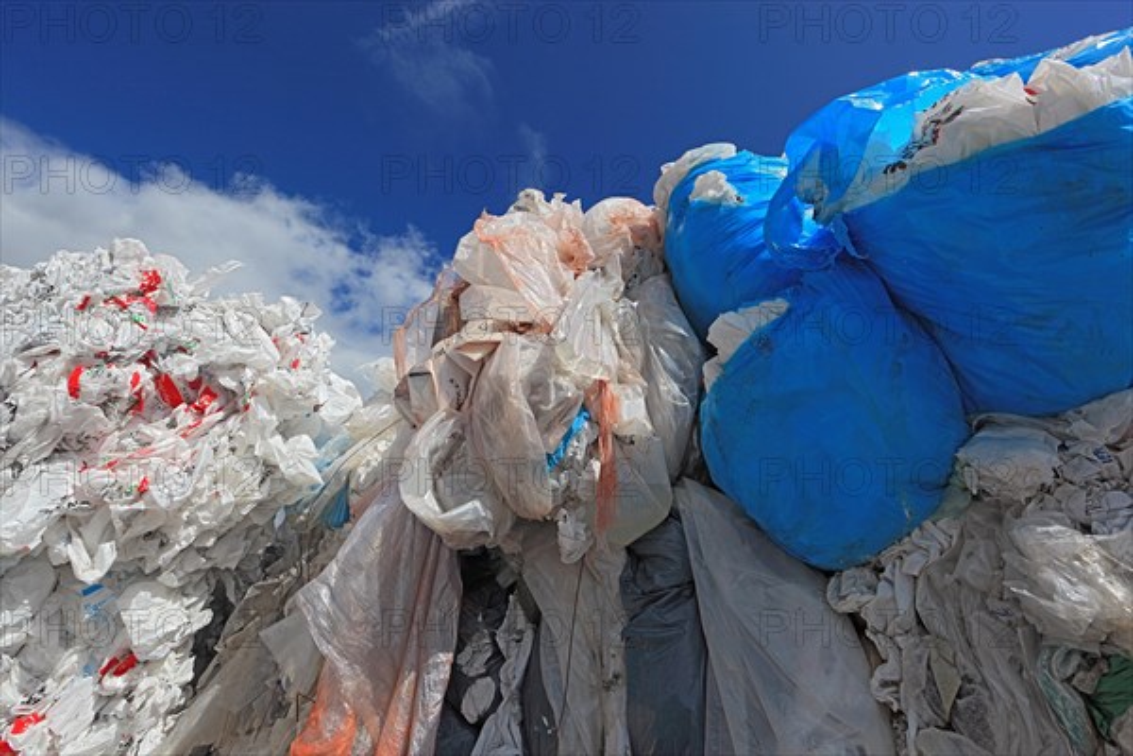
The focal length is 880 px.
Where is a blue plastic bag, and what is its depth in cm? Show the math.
Position in the image: (980, 235)
Opposite edges: (803, 125), (1132, 329)
Size in the image = √((1132 − 803)² + (329 − 125)²) = 387 px
Real size ≈ 75.0 cm
Distance from the camera = focal length × real size / size in the image = 880 × 75.0 / 387 = 170.5 cm
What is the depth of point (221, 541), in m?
2.239
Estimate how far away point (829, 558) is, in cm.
192.2
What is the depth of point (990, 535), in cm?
176.4
